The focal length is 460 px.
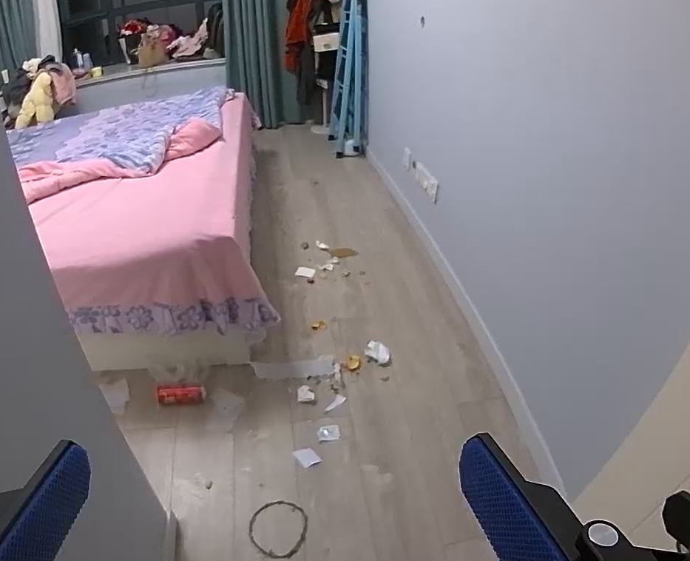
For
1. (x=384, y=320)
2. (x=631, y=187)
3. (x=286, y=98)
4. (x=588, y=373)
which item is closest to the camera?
(x=631, y=187)

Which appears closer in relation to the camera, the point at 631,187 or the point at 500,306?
the point at 631,187

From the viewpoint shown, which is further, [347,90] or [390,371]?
[347,90]

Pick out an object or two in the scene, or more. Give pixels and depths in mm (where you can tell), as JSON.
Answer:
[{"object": "crumpled white paper", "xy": [378, 353], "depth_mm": 1445}, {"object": "pink bed", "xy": [137, 226], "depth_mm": 1144}, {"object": "dark ring", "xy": [278, 531]}, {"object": "blue ladder", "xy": [350, 63], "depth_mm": 2533}, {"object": "red soda can", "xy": [182, 394], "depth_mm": 1212}]

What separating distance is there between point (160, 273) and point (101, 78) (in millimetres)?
2924

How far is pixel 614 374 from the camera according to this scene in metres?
0.833

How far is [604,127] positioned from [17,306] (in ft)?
3.422

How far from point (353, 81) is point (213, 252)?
1979 millimetres

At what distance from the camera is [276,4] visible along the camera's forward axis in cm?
285.7

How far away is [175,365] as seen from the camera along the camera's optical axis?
1.322m

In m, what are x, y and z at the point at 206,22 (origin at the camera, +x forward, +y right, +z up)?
(3.097, -1.016, 2.095)

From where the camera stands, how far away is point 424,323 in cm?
157.9

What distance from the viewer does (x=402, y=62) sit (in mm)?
1987

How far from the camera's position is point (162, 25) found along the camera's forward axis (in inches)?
128.92

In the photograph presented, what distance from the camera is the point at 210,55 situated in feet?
10.407

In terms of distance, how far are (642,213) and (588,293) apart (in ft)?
0.834

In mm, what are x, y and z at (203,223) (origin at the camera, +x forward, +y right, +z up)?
(1145, -369, 152)

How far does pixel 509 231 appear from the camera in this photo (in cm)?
126.8
